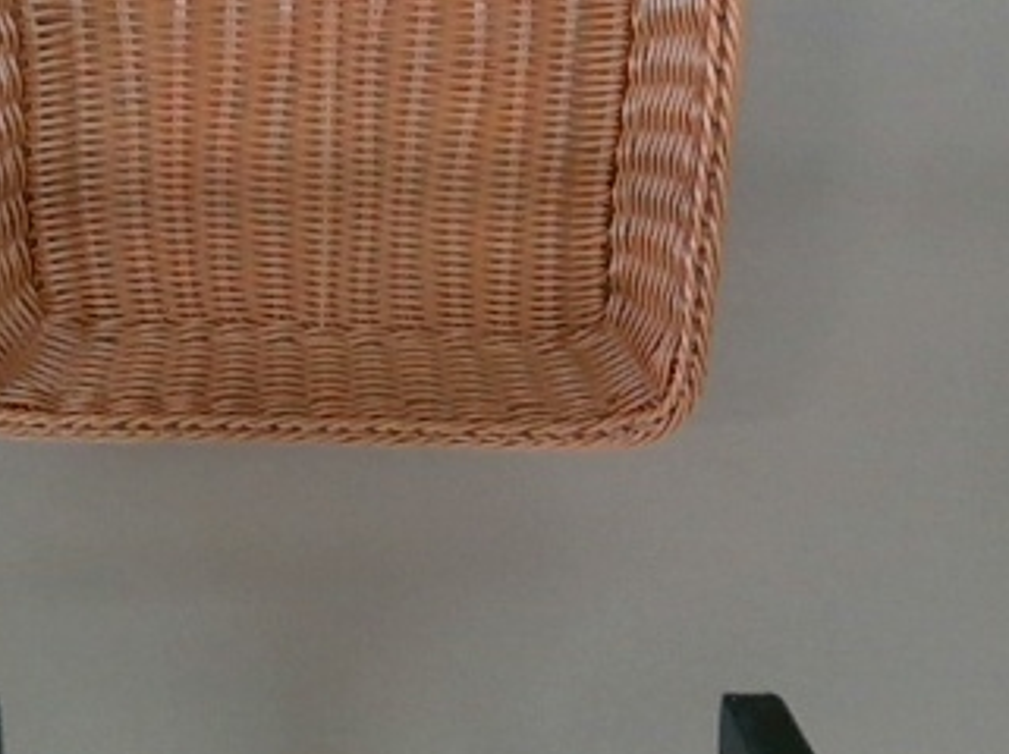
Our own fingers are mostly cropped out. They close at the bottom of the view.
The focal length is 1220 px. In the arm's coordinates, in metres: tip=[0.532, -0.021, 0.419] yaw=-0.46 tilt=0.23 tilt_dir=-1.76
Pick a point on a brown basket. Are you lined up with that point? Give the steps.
Brown basket: at (322, 155)
Going straight down, the gripper lands at: (356, 119)
Gap right in the picture ≈ -0.017 m
Gap up in the picture ≈ -0.016 m
Picture right, in the arm's axes = (cos(yaw), sin(yaw)) = (cos(-0.46), sin(-0.46)) = (0.896, -0.444)
Picture up, in the arm's axes = (-sin(yaw), cos(yaw)) = (0.444, 0.896)
Move = gap right × picture right + gap up × picture up = -0.017 × (0.896, -0.444) + (-0.016) × (0.444, 0.896) = (-0.022, -0.007) m
New position = tip + move = (0.532, -0.021) + (-0.022, -0.007) = (0.510, -0.028) m
Length of the move = √((-0.022)² + (-0.007)²) = 0.023 m
Lined up (within 0.02 m)? 0.023 ≥ 0.02, so no
